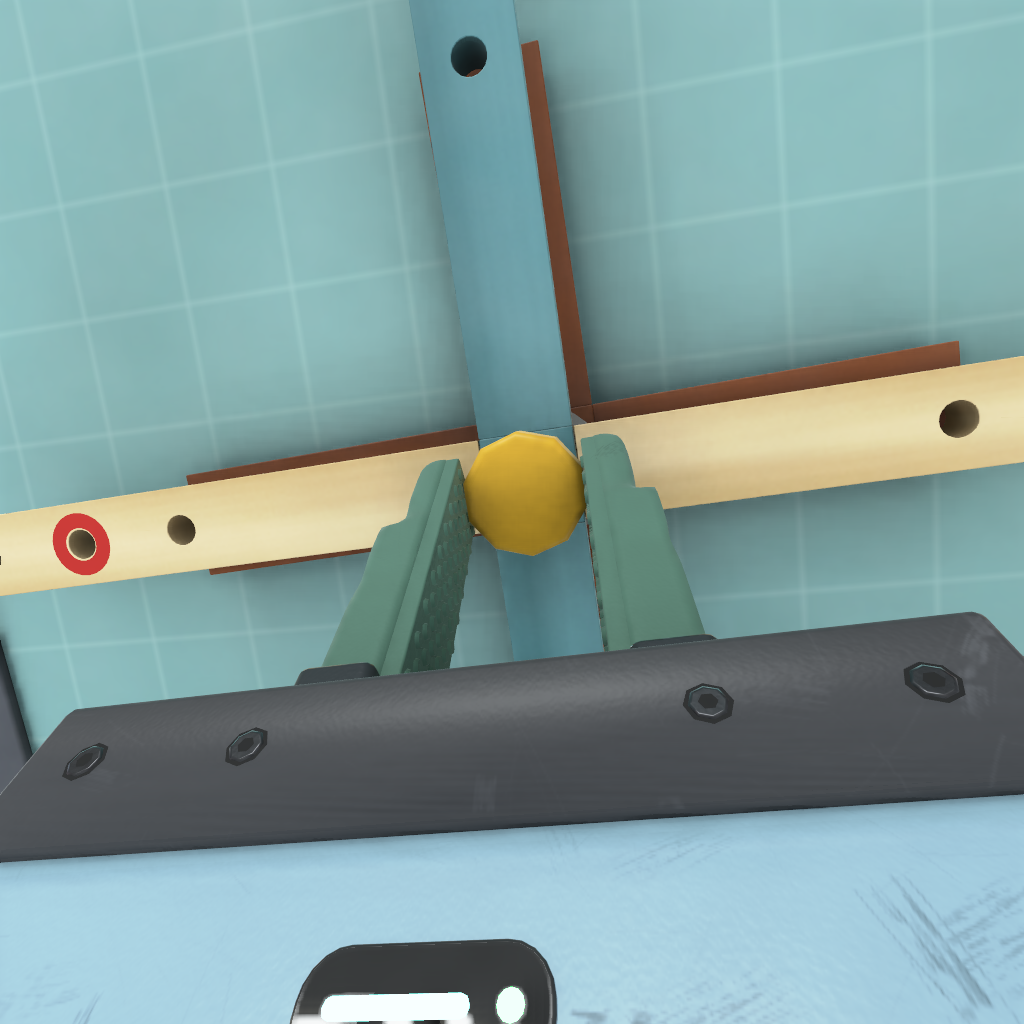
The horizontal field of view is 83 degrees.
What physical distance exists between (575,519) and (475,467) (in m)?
0.03

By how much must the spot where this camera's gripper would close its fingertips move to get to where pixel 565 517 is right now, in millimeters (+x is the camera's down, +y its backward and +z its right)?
(10, 10, 10)

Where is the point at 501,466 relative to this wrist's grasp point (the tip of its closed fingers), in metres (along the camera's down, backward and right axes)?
(-0.003, 0.010, -0.006)

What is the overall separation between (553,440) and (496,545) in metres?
0.03

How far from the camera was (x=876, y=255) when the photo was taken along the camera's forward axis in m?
0.21

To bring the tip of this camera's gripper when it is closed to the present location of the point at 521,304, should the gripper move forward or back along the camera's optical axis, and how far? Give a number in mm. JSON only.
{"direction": "forward", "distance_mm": 23}

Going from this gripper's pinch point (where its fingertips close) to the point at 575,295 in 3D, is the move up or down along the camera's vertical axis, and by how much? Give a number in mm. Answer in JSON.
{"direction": "up", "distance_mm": 72}

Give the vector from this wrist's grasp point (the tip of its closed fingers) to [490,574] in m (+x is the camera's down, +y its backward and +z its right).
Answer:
(0.036, -0.101, -0.013)

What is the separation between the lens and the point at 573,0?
0.21m

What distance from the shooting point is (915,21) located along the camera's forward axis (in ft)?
0.66

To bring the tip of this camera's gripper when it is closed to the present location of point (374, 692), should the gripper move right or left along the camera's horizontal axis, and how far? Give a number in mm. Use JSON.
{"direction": "left", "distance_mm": 20}

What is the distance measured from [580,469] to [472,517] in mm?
30

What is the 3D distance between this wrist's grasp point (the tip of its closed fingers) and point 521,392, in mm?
39

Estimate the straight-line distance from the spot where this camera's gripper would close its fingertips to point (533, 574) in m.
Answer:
0.05

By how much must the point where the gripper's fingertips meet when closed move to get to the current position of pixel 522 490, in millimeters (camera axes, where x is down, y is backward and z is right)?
(3, 10, -1)

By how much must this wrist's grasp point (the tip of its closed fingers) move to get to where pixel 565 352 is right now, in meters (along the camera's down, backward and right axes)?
(-0.052, -0.063, 0.016)

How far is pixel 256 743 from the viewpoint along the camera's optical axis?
0.06 metres

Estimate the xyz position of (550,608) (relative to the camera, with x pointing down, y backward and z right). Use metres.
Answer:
(0.032, -0.189, 0.013)

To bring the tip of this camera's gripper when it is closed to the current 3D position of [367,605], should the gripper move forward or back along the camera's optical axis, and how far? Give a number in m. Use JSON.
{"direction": "back", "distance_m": 0.050}

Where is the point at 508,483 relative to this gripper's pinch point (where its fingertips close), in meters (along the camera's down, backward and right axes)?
(0.001, 0.010, -0.005)
